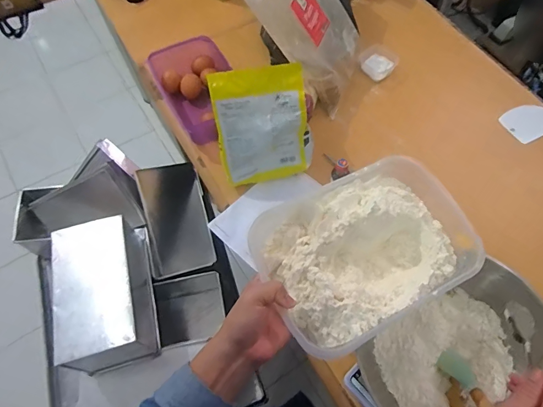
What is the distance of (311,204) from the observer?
450 mm

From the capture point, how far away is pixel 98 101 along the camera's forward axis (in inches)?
73.59

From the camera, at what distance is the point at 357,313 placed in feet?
1.278

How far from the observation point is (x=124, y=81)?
180.4 centimetres

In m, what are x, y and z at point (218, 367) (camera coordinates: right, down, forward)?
(-0.051, 0.162, 0.372)

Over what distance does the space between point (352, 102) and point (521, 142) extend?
1.209 feet

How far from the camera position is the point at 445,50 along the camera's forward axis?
35.02 inches

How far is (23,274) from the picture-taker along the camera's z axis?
1.495 meters

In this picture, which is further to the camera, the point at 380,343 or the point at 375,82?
the point at 375,82

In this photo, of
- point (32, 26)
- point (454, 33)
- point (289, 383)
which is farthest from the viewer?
point (32, 26)

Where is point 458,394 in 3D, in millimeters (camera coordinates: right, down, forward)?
(259, 263, 491)

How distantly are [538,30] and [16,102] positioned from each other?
2115mm

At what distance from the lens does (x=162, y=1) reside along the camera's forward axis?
41.53 inches

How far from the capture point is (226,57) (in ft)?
2.935

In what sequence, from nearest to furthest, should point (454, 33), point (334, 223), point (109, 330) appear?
point (334, 223)
point (109, 330)
point (454, 33)

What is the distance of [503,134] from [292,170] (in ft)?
1.536

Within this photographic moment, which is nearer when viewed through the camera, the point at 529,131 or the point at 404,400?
the point at 404,400

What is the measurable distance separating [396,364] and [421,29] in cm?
80.4

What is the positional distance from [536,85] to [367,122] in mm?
703

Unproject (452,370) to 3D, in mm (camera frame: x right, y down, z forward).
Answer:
(250, 231, 492)

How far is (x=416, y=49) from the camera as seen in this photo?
900 mm

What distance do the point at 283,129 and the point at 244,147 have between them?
7.7cm

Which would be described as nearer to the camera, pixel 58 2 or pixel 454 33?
pixel 454 33
